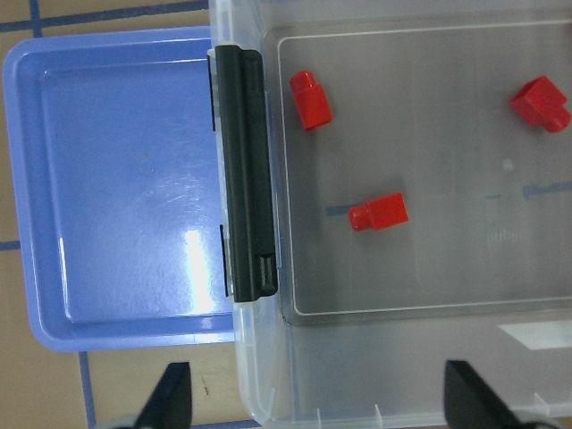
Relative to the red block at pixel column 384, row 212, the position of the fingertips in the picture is lower.
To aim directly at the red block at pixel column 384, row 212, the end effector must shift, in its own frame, up.
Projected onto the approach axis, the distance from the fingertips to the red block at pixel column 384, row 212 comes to 26.4 cm.
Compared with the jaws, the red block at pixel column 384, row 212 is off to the right.
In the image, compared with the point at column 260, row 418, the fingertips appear higher.
